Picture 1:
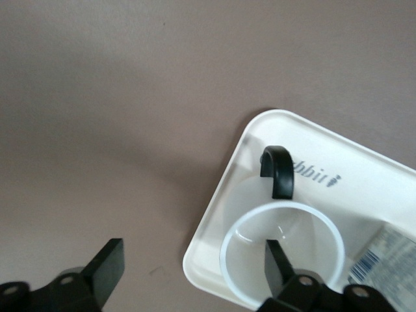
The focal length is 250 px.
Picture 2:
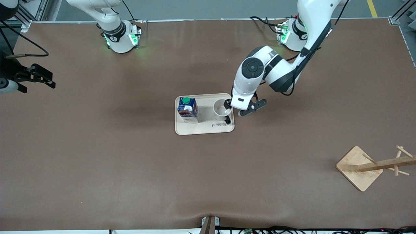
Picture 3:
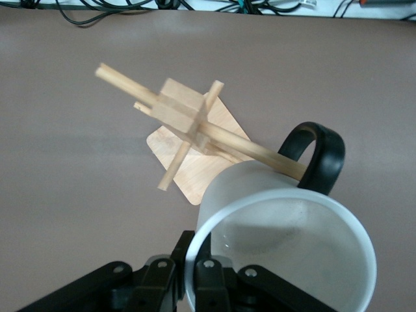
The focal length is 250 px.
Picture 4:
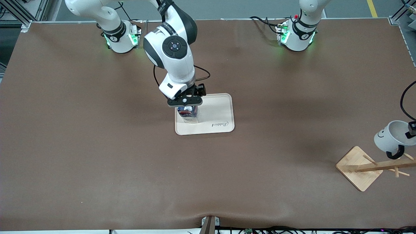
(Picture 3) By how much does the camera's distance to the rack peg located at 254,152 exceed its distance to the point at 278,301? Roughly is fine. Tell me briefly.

Close to 7 centimetres.

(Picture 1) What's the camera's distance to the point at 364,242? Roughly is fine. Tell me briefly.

About 28 centimetres from the camera.

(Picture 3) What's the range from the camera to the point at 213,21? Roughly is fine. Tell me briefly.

I'd say 49 centimetres.

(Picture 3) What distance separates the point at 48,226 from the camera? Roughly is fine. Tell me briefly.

The depth is 49 centimetres.

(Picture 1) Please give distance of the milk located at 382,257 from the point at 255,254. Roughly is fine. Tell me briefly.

About 13 centimetres, straight-line.

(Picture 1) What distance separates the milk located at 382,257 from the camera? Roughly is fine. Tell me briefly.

Approximately 25 centimetres.

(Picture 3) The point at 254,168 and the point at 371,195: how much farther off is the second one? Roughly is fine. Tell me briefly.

The point at 371,195 sits 31 centimetres further back.

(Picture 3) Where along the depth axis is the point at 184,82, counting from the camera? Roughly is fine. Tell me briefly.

Around 49 centimetres.

